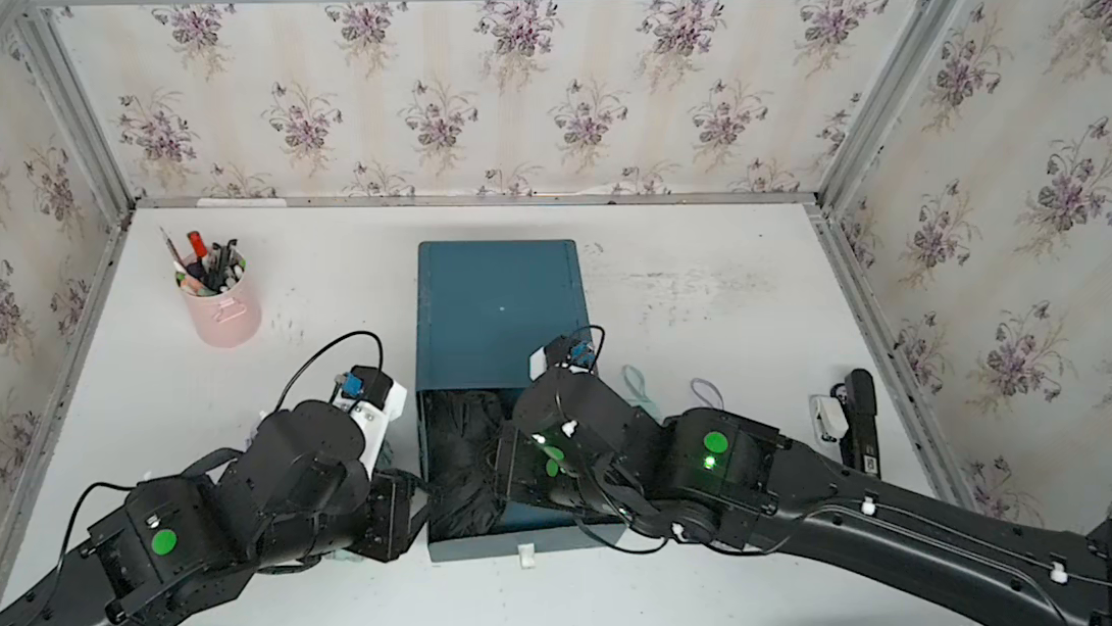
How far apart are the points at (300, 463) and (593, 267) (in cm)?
73.8
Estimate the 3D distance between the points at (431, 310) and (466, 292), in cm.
5.1
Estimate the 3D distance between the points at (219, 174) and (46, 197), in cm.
26.1
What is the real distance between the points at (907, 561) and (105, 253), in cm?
115.4
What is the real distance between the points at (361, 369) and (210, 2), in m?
0.641
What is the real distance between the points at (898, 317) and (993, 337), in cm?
17.8
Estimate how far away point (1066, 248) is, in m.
0.846
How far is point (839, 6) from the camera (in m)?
1.030
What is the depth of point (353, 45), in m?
1.067
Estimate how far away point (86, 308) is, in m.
1.154
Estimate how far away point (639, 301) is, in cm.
110.8
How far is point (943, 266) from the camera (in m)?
1.033
